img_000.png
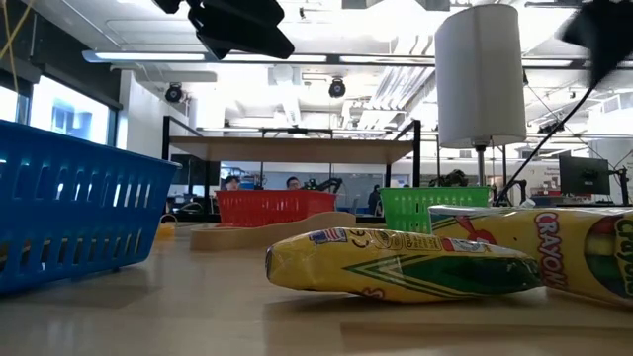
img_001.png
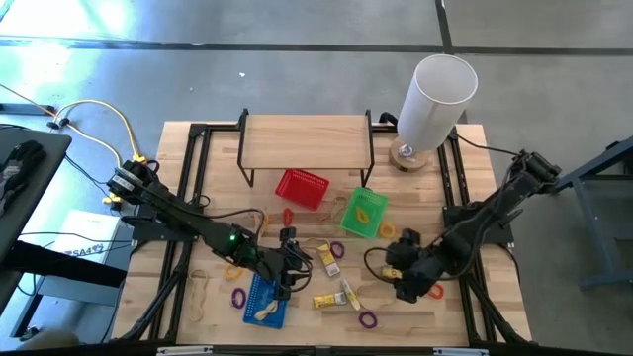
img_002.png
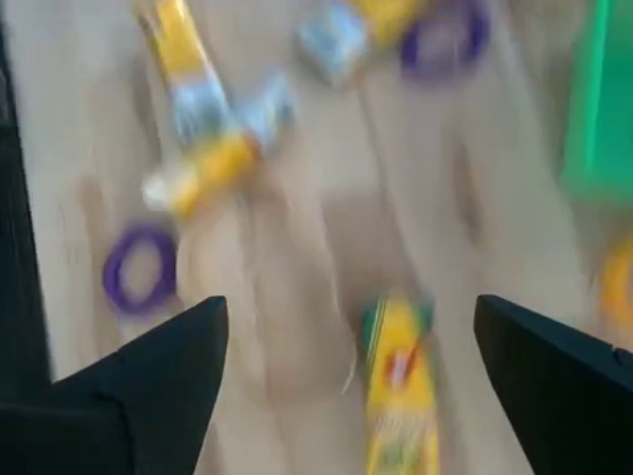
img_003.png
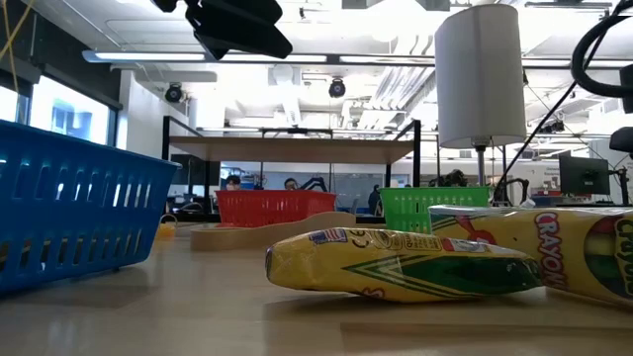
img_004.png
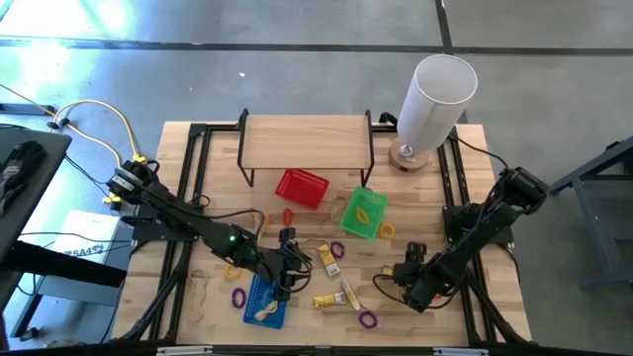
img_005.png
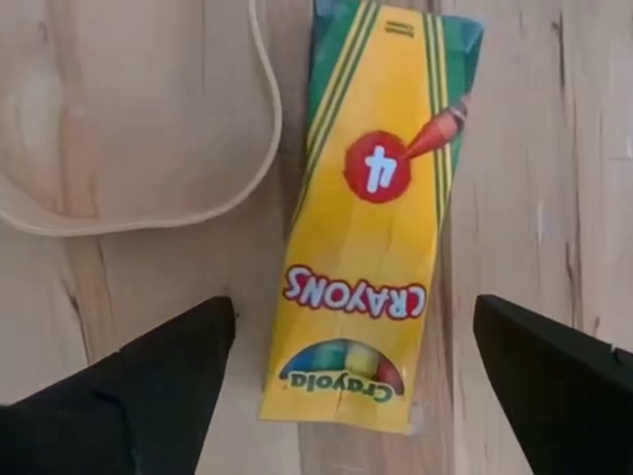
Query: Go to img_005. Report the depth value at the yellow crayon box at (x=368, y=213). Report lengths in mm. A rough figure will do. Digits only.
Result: 87
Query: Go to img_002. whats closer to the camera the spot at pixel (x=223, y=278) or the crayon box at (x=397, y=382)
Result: crayon box at (x=397, y=382)
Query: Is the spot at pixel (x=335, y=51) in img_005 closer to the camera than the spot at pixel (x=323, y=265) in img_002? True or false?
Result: true
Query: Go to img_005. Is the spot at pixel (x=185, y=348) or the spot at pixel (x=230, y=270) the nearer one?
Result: spot at pixel (x=185, y=348)
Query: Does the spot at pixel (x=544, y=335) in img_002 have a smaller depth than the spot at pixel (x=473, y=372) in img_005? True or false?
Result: true
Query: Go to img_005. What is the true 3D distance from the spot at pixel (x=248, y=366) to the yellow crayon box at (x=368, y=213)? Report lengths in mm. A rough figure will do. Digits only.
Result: 54
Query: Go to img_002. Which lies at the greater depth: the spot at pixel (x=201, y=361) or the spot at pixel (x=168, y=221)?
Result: spot at pixel (x=168, y=221)
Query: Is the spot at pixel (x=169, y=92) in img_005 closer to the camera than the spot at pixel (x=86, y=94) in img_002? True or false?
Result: true
